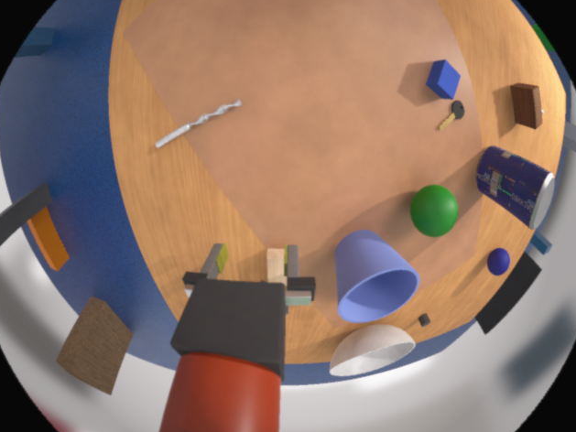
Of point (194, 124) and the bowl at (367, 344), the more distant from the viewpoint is the bowl at (367, 344).
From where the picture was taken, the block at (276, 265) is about 8.3 inches away.
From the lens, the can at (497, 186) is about 5.4 inches away.
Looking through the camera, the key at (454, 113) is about 5.5 inches away.
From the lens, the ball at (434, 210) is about 5.9 inches away.
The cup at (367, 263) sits 6.2 inches from the camera.
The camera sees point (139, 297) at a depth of 53.6 inches.
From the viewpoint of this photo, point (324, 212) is 7.9 inches away.
